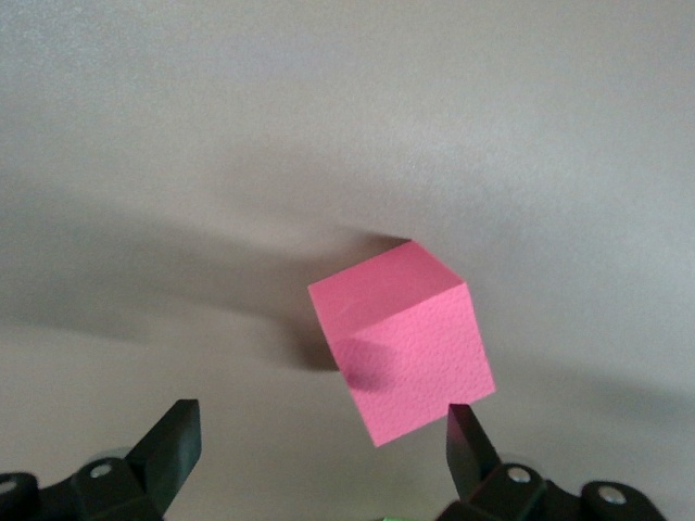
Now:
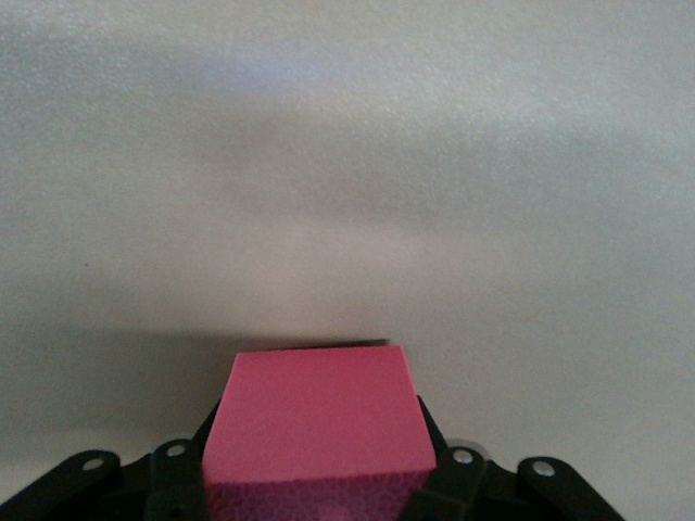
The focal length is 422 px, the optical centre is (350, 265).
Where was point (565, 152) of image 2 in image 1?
[590, 359]
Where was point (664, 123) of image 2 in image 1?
[637, 349]
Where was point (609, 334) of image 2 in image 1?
[592, 448]
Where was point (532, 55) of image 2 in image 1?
[586, 317]
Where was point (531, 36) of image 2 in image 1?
[587, 309]
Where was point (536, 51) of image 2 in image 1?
[588, 315]
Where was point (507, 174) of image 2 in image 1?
[561, 366]
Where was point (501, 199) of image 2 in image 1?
[555, 377]
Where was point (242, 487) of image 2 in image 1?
moved
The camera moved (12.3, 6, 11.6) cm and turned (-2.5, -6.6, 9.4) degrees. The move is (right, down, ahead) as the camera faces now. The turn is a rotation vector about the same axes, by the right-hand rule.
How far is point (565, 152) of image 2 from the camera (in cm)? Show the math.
In image 1: (590, 359)
Lens distortion: small
Without the rotation = (590, 359) rotated by (2.5, 6.6, -9.4) degrees = (669, 299)
Shift in y = 299 - 152 = 147 px
Pixels from centre = 299 - 265 = 34 px
Depth = (focal length · move down - pixels from centre · move ahead) / shift = (422 · 6 - 34 · 11.6) / 147 = (2532 - 394.4) / 147 = 2137.6 / 147 = 14.5 cm
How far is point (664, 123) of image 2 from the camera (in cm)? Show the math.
In image 1: (637, 349)
Lens distortion: small
Without the rotation = (637, 349) rotated by (2.5, 6.6, -9.4) degrees = (722, 281)
Shift in y = 281 - 123 = 158 px
Pixels from centre = 281 - 265 = 16 px
Depth = (focal length · move down - pixels from centre · move ahead) / shift = (422 · 6 - 16 · 11.6) / 158 = (2532 - 185.6) / 158 = 2346.4 / 158 = 14.9 cm
